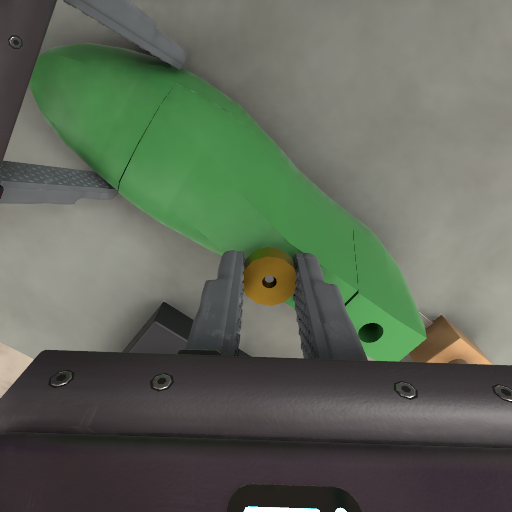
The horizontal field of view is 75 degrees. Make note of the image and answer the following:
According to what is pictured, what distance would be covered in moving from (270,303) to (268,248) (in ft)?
0.085

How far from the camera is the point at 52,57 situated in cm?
18.8

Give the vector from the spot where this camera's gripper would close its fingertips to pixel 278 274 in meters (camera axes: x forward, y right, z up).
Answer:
(-0.015, 0.004, -0.002)

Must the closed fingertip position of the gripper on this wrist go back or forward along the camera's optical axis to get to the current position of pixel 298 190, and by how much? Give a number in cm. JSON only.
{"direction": "forward", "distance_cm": 3.2}

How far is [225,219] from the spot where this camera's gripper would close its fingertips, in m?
0.036

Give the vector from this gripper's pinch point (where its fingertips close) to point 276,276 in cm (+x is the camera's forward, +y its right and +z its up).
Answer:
(-1.4, 0.3, -0.2)

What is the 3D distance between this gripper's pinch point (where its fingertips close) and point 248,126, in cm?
9.2

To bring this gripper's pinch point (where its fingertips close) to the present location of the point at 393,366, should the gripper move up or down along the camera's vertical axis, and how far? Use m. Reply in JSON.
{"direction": "down", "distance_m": 0.018}

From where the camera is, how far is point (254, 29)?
0.206 meters

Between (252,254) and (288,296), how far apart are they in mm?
26

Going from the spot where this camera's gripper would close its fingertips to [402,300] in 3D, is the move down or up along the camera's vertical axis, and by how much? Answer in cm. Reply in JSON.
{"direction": "down", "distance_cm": 1.9}

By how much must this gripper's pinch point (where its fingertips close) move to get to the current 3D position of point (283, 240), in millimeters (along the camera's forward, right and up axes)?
(-4, 7, 14)

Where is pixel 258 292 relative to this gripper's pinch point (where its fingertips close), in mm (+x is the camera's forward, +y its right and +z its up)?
(-11, -5, -10)

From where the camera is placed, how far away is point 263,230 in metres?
0.164

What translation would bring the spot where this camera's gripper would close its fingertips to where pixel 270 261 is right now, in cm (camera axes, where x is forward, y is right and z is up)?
(-1.8, 0.0, 0.4)

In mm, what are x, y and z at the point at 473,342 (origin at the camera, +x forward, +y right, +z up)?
(304, 200, -79)

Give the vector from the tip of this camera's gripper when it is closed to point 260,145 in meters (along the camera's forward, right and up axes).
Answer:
(0.031, -0.004, 0.072)

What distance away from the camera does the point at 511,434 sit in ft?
0.197

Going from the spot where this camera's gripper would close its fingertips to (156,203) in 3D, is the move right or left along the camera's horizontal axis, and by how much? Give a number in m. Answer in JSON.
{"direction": "left", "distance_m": 0.066}

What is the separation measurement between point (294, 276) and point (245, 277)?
22mm
